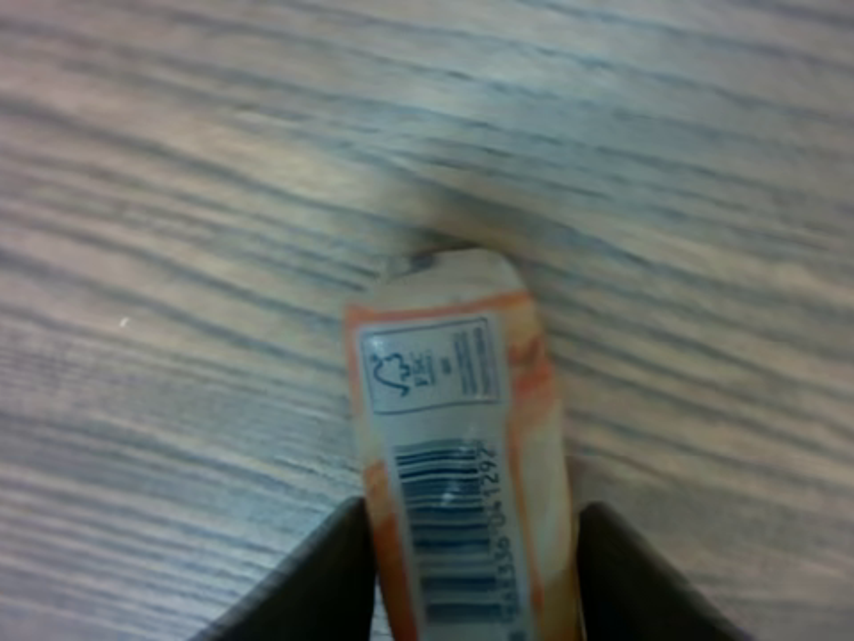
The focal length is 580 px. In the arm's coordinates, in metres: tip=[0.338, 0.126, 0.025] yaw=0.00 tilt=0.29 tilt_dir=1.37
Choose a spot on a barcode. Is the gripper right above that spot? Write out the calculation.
Barcode: at (445, 469)
Spot straight below the gripper: (481, 530)
Offset right in the image ≈ -0.006 m
Offset up in the image ≈ 0.018 m
Image right, in the arm's axes = (cos(yaw), sin(yaw)) = (cos(0.00), sin(0.00)) = (1.000, 0.000)
Image up, in the arm's axes = (-sin(yaw), cos(yaw)) = (0.000, 1.000)
Move = offset right * image right + offset up * image up = -0.006 * (1.000, 0.000) + 0.018 * (0.000, 1.000) = (-0.006, 0.018) m
Target = tip + move = (0.338, 0.126) + (-0.006, 0.018) = (0.332, 0.144) m
Length of the move = sqrt((-0.006)^2 + 0.018^2) = 0.019 m
Lined up (within 0.02 m)? 0.019 < 0.02, so yes
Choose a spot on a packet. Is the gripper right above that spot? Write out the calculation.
Packet: at (458, 406)
Spot straight below the gripper: (481, 530)
Offset right in the image ≈ -0.004 m
Offset up in the image ≈ 0.026 m
Image right, in the arm's axes = (cos(yaw), sin(yaw)) = (cos(0.00), sin(0.00)) = (1.000, 0.000)
Image up, in the arm's axes = (-sin(yaw), cos(yaw)) = (0.000, 1.000)
Move = offset right * image right + offset up * image up = -0.004 * (1.000, 0.000) + 0.026 * (0.000, 1.000) = (-0.004, 0.026) m
Target = tip + move = (0.338, 0.126) + (-0.004, 0.026) = (0.334, 0.152) m
Length of the move = sqrt((-0.004)^2 + 0.026^2) = 0.026 m
Lined up (within 0.02 m)? 0.026 >= 0.02, so no
